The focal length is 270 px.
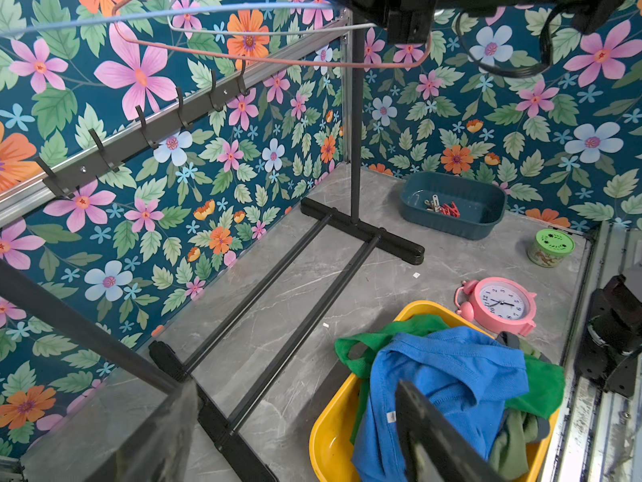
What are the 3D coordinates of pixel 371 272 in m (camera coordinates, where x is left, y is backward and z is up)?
(-0.124, -0.699, -0.077)

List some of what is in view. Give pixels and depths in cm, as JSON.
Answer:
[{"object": "teal bin", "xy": [465, 227], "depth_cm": 72.2}]

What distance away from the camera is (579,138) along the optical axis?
679mm

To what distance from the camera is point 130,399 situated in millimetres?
533

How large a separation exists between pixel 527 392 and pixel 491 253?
15.26 inches

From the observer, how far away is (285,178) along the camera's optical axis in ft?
2.777

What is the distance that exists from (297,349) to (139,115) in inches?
20.25

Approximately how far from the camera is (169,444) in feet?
0.218

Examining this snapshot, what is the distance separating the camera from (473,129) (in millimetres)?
796

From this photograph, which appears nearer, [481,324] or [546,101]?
[481,324]

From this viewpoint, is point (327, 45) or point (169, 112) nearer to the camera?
point (169, 112)

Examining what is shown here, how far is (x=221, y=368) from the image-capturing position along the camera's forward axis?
22.19 inches

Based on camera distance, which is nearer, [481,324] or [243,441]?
[243,441]

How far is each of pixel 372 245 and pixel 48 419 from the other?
800 mm

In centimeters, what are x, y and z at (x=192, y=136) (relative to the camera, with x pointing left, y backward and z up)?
(27.9, -56.2, 21.0)

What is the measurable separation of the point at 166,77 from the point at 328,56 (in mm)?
513

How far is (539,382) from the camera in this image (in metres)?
0.417

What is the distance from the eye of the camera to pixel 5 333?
0.410 metres
